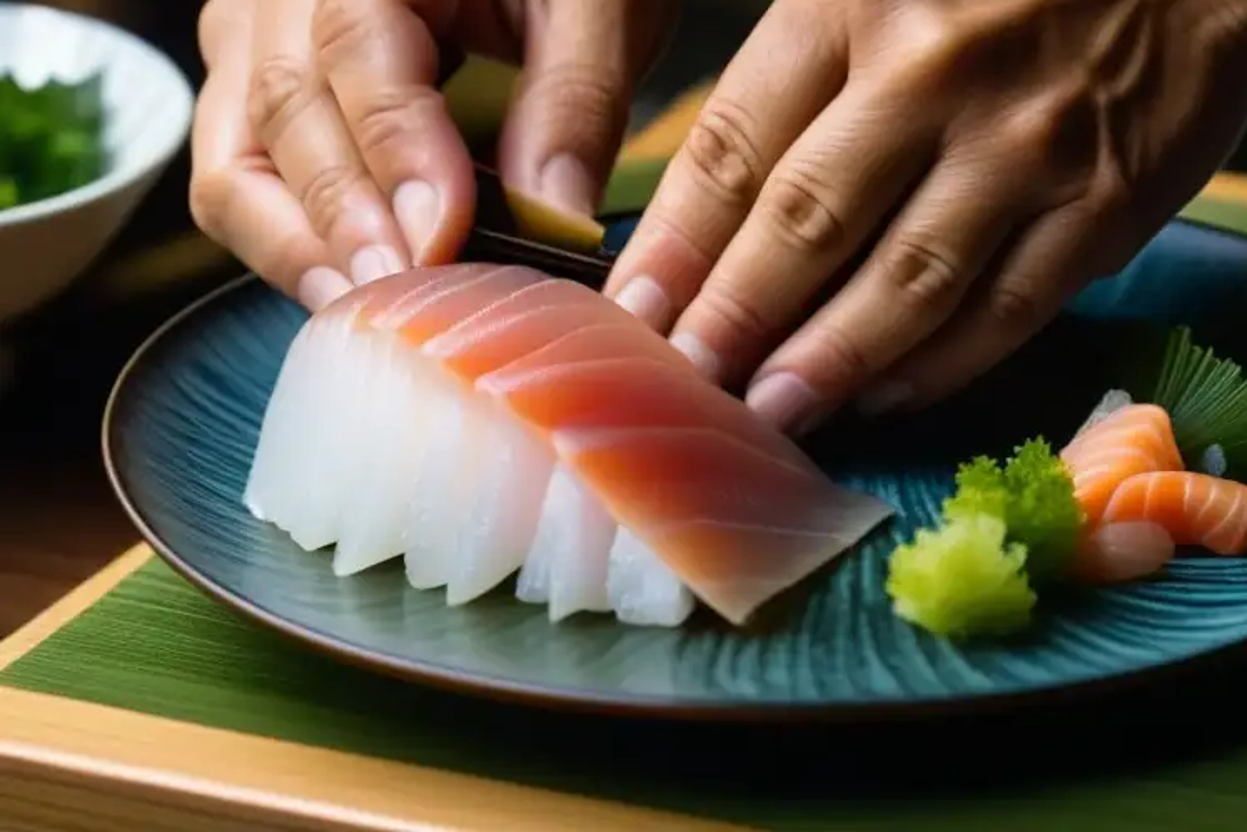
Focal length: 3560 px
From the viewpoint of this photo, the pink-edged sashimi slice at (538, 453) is 27.0 inches away.
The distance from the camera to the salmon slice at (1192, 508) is 27.5 inches.
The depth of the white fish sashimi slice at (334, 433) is 27.5 inches.
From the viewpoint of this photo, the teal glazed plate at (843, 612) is 26.5 inches away.
